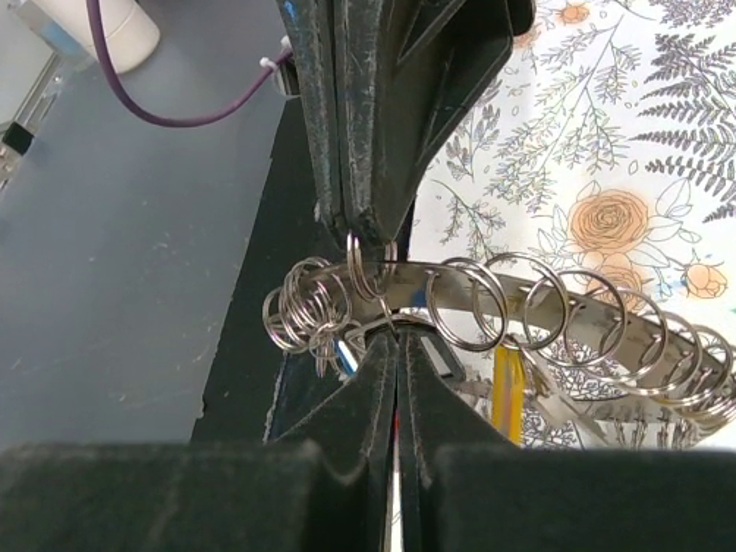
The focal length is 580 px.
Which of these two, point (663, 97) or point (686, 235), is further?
point (663, 97)

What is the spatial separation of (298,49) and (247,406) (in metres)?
0.256

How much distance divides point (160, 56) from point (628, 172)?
538mm

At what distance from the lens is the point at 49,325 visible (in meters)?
0.479

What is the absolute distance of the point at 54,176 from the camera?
61.3 cm

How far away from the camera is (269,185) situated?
17.15 inches

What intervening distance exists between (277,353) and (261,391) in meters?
0.024

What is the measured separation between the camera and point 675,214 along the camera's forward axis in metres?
0.276

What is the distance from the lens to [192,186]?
0.485 meters

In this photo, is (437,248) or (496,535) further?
(437,248)

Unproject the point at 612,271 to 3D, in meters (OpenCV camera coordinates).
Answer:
(0.120, -0.002, 0.276)

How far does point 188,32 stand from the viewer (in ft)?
2.111

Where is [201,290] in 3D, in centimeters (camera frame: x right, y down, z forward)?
(-11.6, 1.0, 41.2)

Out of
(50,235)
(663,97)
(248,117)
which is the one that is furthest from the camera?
(50,235)

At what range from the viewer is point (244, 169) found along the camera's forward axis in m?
0.464

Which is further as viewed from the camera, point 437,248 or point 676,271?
point 437,248

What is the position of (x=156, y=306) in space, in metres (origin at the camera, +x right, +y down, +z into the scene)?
(-0.153, 0.022, 0.427)

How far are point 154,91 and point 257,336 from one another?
0.367 meters

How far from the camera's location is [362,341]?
0.156 meters

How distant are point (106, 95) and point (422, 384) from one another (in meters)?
0.667

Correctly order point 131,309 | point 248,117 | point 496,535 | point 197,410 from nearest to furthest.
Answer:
point 496,535 → point 197,410 → point 131,309 → point 248,117

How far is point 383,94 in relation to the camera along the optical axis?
11.7 cm

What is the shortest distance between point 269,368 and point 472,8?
247 mm
